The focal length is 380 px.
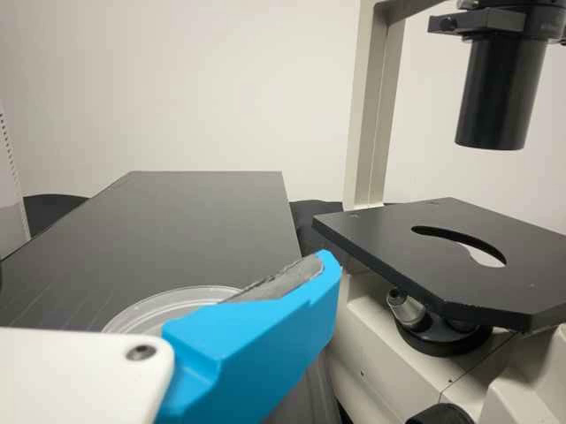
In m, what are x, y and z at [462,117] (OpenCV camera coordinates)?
(0.132, -0.069, 0.287)

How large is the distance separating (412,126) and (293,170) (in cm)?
32.6

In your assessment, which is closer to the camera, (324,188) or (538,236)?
(538,236)

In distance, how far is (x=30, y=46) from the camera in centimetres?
95.8

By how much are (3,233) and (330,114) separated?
738 millimetres

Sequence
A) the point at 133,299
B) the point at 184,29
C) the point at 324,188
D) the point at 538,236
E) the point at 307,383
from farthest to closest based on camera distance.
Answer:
the point at 324,188
the point at 184,29
the point at 538,236
the point at 133,299
the point at 307,383

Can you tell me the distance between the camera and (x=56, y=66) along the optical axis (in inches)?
38.27

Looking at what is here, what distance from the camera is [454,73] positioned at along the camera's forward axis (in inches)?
37.10

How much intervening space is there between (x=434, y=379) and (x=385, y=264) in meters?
0.10

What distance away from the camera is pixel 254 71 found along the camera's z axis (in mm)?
964

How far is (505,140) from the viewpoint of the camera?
271 millimetres

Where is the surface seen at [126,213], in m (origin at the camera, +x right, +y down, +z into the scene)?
(-0.179, 0.003, 0.441)

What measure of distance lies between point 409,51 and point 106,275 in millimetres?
881

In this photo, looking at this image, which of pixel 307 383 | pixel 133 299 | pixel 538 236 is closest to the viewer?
pixel 307 383

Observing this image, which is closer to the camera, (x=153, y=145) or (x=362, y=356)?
(x=362, y=356)

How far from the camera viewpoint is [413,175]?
1029mm

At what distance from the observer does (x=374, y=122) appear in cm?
40.2

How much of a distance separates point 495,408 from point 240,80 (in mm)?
890

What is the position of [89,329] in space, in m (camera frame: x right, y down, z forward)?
(-0.119, 0.073, 0.238)

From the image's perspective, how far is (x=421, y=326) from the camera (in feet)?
1.02

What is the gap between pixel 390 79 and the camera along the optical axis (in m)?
0.40

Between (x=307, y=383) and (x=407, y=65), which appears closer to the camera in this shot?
(x=307, y=383)

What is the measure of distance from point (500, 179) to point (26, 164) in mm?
1270
